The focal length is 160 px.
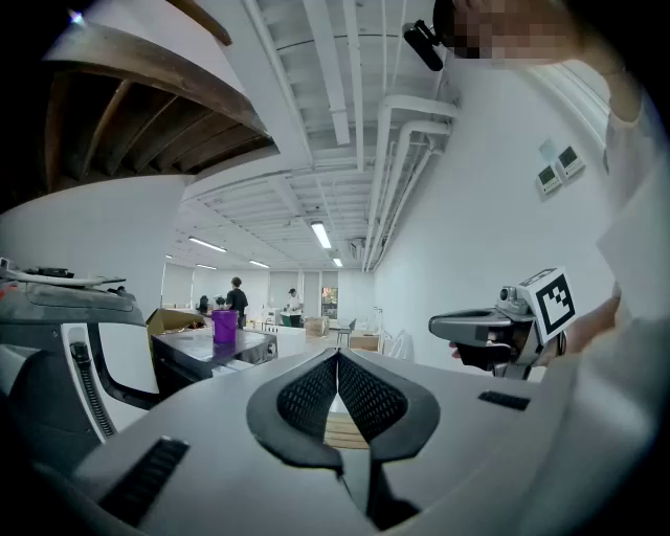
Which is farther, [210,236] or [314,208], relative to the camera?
[210,236]

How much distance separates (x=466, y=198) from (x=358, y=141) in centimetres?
87.4

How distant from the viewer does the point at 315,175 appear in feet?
4.74

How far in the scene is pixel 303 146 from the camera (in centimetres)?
116.1

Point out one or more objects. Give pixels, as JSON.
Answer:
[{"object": "machine", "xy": [63, 340]}]

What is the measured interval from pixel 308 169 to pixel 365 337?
9.919 ft

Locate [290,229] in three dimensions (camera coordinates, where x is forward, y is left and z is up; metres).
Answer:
(3.488, 1.022, 0.876)

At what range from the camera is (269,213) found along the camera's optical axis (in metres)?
2.77

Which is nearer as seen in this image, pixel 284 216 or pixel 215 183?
pixel 215 183

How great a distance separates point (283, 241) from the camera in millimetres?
4167

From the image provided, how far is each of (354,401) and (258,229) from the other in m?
3.98

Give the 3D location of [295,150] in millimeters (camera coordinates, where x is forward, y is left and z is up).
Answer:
(1204, 354, 1064)

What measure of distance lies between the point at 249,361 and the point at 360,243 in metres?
3.55

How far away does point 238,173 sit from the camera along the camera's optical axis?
140.9 centimetres

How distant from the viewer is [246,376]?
0.07 m

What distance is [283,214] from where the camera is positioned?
282.6 cm

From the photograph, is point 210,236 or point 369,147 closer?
point 369,147

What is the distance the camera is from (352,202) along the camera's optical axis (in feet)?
8.05
